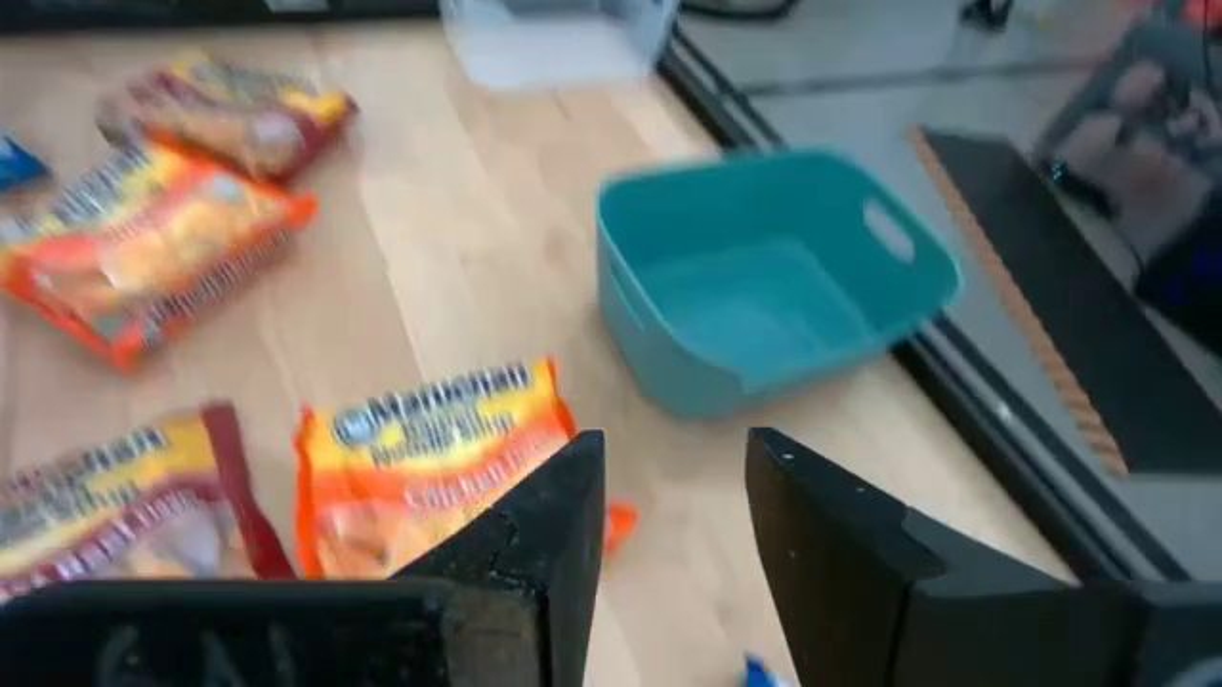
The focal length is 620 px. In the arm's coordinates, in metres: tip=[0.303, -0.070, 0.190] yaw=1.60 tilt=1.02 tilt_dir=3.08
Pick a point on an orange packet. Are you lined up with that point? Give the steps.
Orange packet: pixel (413, 457)
Where the gripper would land, going straight down: (568, 672)
Gap right in the image ≈ -0.079 m
Gap up in the image ≈ 0.082 m
Image right, in the arm's axes = (cos(yaw), sin(yaw)) = (cos(1.60), sin(1.60)) = (-0.029, 1.000)
Image up, in the arm's axes = (-sin(yaw), cos(yaw)) = (-1.000, -0.029)
Move = gap right × image right + gap up × image up = -0.079 × (-0.029, 1.000) + 0.082 × (-1.000, -0.029) = (-0.080, -0.081) m
Goal = tip + move = (0.303, -0.070) + (-0.080, -0.081) = (0.223, -0.151) m
Distance to move = √((-0.080)² + (-0.081)²) = 0.114 m
Lined up (within 0.02 m)? 0.114 ≥ 0.02, so no
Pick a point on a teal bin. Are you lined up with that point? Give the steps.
Teal bin: pixel (774, 270)
Where the gripper would land, going straight down: (568, 672)
Gap right in the image ≈ 0.138 m
Gap up in the image ≈ 0.268 m
Image right, in the arm's axes = (cos(yaw), sin(yaw)) = (cos(1.60), sin(1.60)) = (-0.029, 1.000)
Image up, in the arm's axes = (-sin(yaw), cos(yaw)) = (-1.000, -0.029)
Move = gap right × image right + gap up × image up = 0.138 × (-0.029, 1.000) + 0.268 × (-1.000, -0.029) = (-0.272, 0.130) m
Goal = tip + move = (0.303, -0.070) + (-0.272, 0.130) = (0.031, 0.060) m
Distance to move = √((-0.272)² + 0.130²) = 0.301 m
Lined up (within 0.02 m)? 0.301 ≥ 0.02, so no
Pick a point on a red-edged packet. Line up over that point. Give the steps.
Red-edged packet: pixel (252, 115)
Where the gripper would land, going straight down: (568, 672)
Gap right in the image ≈ -0.225 m
Gap up in the image ≈ 0.310 m
Image right, in the arm's axes = (cos(yaw), sin(yaw)) = (cos(1.60), sin(1.60)) = (-0.029, 1.000)
Image up, in the arm's axes = (-sin(yaw), cos(yaw)) = (-1.000, -0.029)
Move = gap right × image right + gap up × image up = -0.225 × (-0.029, 1.000) + 0.310 × (-1.000, -0.029) = (-0.303, -0.234) m
Goal = tip + move = (0.303, -0.070) + (-0.303, -0.234) = (0.000, -0.304) m
Distance to move = √((-0.303)² + (-0.234)²) = 0.383 m
Lined up before the move (within 0.02 m)? 0.383 ≥ 0.02, so no
